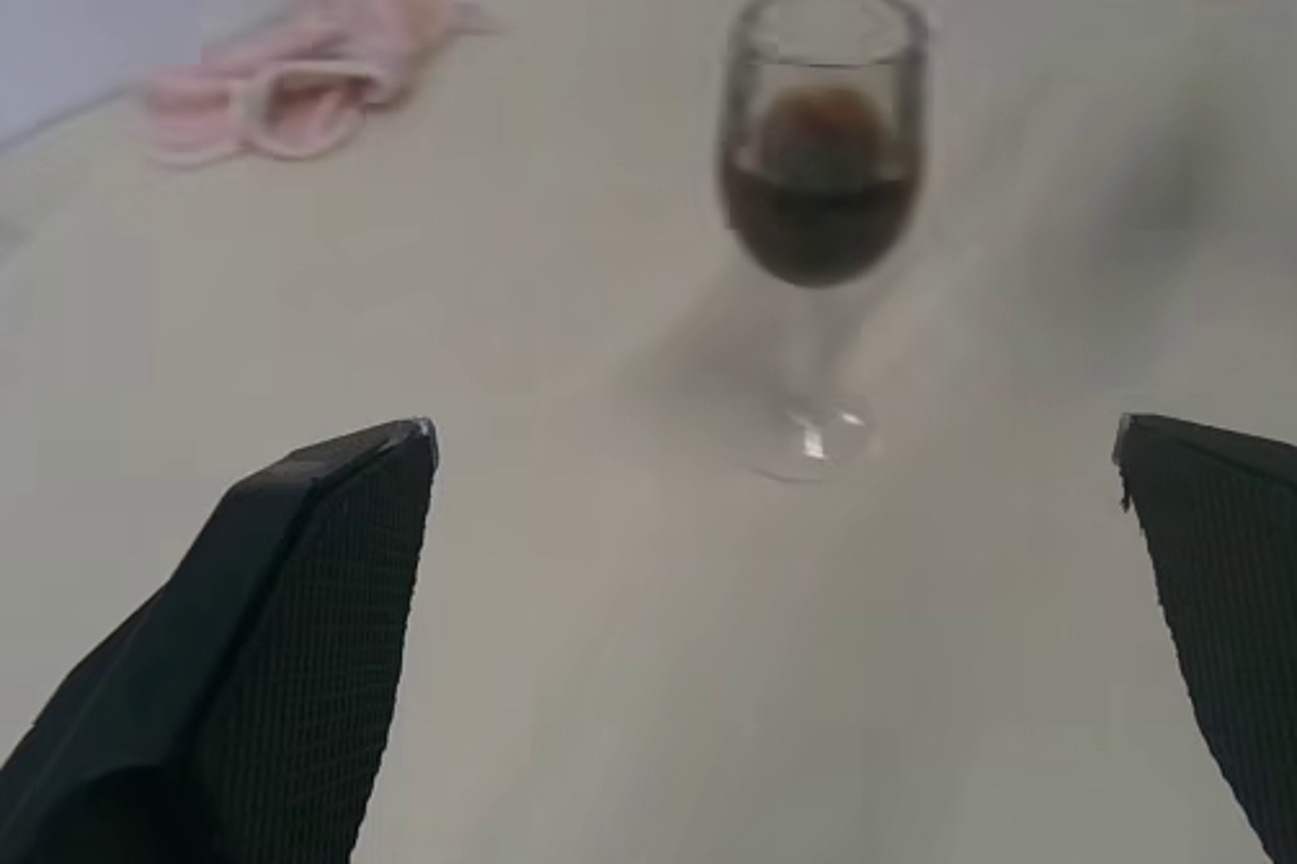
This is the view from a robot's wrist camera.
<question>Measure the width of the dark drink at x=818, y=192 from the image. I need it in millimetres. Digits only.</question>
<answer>61</answer>
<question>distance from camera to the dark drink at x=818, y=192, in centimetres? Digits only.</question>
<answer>31.8</answer>
